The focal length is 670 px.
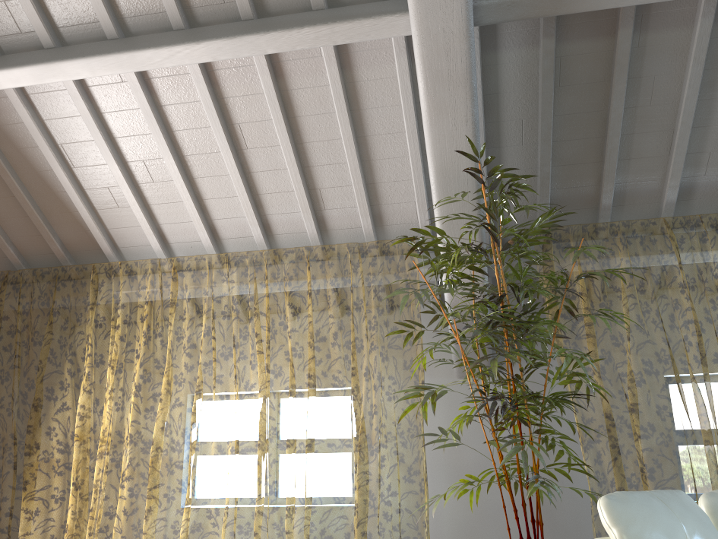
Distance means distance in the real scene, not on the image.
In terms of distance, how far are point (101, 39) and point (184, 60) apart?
65cm

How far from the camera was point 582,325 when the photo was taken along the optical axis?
34.5ft

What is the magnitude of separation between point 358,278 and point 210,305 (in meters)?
3.35

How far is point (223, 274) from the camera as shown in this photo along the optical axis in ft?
43.9

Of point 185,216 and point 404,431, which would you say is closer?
point 185,216

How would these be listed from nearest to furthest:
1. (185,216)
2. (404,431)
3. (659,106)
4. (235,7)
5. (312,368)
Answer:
1. (235,7)
2. (659,106)
3. (185,216)
4. (404,431)
5. (312,368)

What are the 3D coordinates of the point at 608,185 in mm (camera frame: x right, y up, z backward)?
(1708, 578, -4626)

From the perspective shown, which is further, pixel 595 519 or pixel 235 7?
pixel 595 519

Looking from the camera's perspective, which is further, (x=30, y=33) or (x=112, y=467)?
(x=112, y=467)

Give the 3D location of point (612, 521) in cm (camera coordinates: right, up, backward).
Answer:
(80, -79, -212)

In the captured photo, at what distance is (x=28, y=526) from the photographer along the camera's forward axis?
811 inches

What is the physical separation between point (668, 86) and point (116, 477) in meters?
12.8

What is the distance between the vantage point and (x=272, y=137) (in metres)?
4.61

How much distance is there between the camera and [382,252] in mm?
12544

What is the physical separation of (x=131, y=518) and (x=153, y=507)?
740 centimetres

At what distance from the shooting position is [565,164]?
4603 mm

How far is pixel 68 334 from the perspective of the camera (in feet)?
47.5

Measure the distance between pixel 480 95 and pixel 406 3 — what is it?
0.79 meters

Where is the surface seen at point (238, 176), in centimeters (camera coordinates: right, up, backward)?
(-86, 66, -479)

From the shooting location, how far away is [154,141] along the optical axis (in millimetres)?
4692

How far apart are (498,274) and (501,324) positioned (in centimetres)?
26

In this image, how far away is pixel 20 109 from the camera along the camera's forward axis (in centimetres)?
450

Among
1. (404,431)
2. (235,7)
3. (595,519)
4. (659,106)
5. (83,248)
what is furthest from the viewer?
(404,431)
